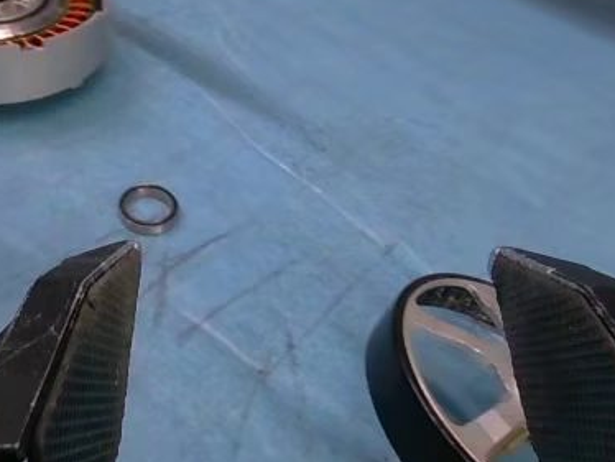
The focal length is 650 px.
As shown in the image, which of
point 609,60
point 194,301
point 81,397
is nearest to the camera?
point 81,397

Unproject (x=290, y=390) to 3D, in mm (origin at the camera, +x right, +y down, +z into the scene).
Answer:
(-5, 45, 184)

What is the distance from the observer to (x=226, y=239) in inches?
8.49

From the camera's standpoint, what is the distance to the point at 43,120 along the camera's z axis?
0.232m

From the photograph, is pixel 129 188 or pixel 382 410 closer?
pixel 382 410

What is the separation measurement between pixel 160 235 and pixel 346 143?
0.303 feet

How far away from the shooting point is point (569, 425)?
86mm

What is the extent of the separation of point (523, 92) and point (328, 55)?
0.335 ft

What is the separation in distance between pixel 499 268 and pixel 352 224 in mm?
128

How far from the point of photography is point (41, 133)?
0.227 metres

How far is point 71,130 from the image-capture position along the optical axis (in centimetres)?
23.1

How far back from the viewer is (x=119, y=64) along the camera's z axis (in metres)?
0.265

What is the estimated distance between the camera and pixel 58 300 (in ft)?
0.253

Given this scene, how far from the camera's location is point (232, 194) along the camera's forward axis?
0.230m

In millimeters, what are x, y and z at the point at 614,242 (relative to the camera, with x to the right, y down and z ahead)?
(120, 4, 266)

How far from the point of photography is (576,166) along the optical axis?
297mm

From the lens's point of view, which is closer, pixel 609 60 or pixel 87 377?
pixel 87 377

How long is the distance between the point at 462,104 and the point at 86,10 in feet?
0.573

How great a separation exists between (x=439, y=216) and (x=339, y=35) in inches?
4.93

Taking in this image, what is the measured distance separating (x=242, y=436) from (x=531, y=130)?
0.682 feet

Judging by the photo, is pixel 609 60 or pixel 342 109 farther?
pixel 609 60

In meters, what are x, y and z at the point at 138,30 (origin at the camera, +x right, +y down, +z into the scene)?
(-0.077, -0.092, 0.285)

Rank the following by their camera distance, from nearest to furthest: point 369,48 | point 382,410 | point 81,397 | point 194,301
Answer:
point 81,397, point 382,410, point 194,301, point 369,48
